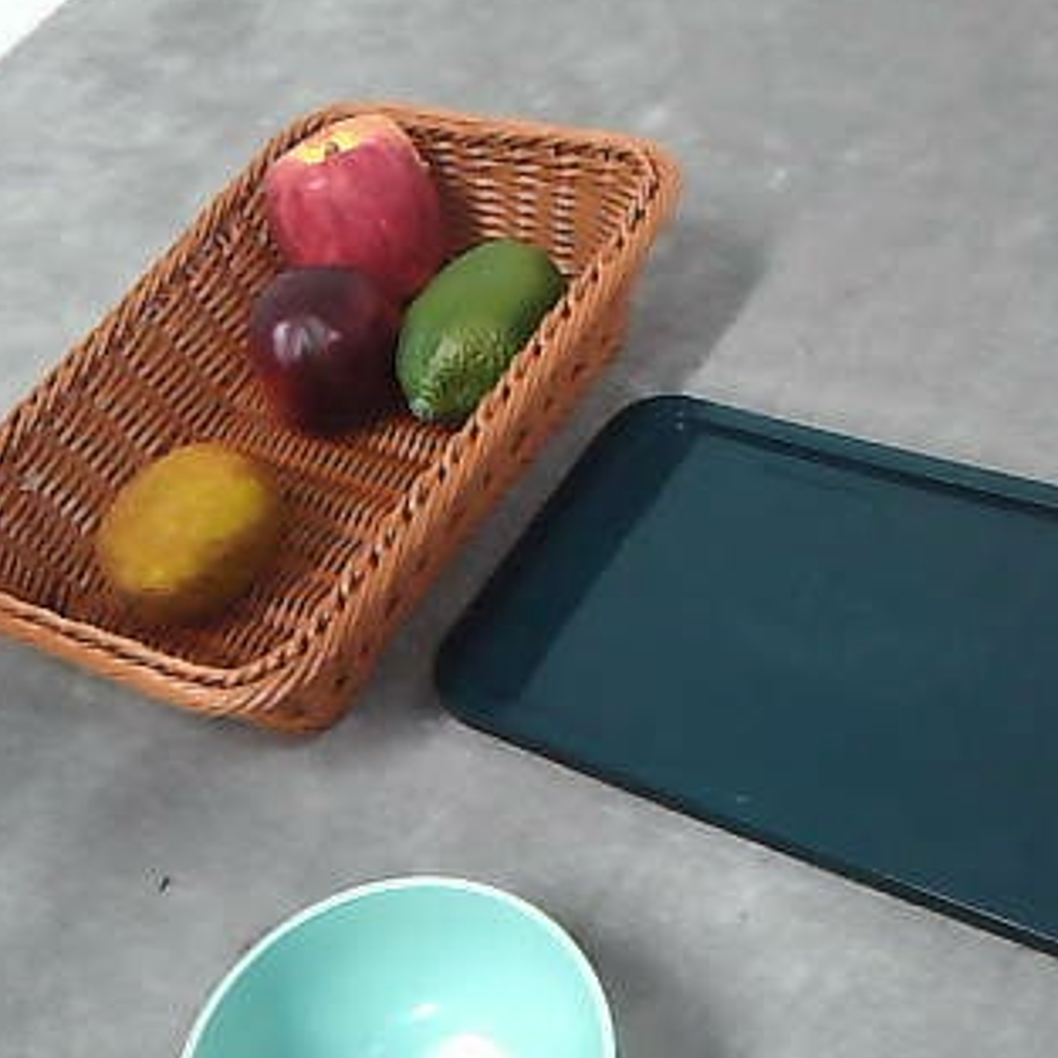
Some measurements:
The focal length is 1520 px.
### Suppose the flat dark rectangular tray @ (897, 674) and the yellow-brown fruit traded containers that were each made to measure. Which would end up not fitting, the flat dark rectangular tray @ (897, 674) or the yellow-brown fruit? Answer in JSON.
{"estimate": "the flat dark rectangular tray"}

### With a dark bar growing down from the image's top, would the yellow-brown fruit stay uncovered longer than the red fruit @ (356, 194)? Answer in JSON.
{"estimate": "yes"}

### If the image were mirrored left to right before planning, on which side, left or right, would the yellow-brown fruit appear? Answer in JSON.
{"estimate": "right"}

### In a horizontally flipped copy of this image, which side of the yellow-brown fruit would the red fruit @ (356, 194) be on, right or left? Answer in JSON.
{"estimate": "left"}

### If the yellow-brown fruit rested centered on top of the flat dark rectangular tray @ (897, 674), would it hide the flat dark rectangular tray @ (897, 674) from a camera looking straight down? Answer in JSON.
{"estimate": "no"}

